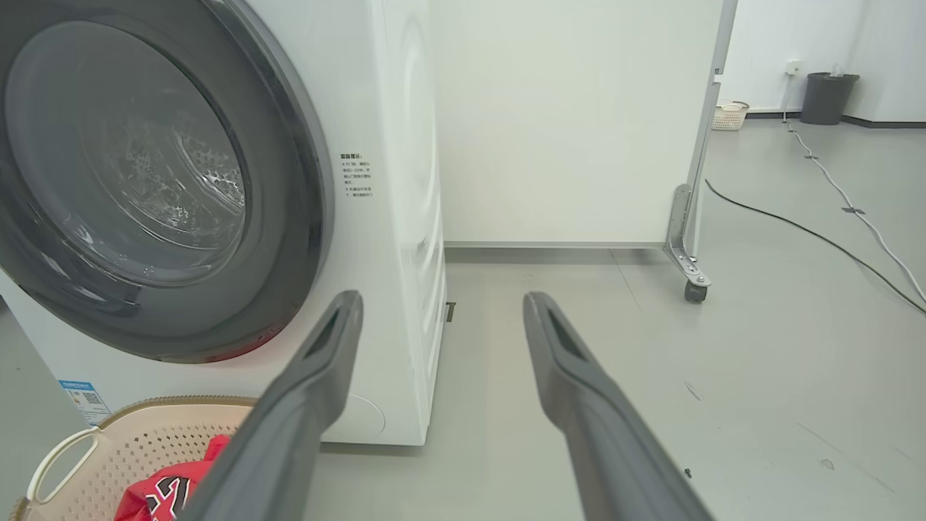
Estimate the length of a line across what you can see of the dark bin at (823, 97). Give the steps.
Actual size ≈ 21.8 cm
Edge pixels: (805, 94), (846, 101)
Apparent size = √((846 - 805)² + (101 - 94)²) = 42 px
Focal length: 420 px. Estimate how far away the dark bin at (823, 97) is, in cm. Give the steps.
Distance from the camera = focal length × actual size / apparent size = 420 × 21.8 / 42 = 218.0 cm
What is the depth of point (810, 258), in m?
1.015
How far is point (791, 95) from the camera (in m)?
2.372
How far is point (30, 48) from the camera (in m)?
0.400
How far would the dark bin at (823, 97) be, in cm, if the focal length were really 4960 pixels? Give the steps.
Distance from the camera = focal length × actual size / apparent size = 4960 × 21.8 / 42 = 2574.5 cm
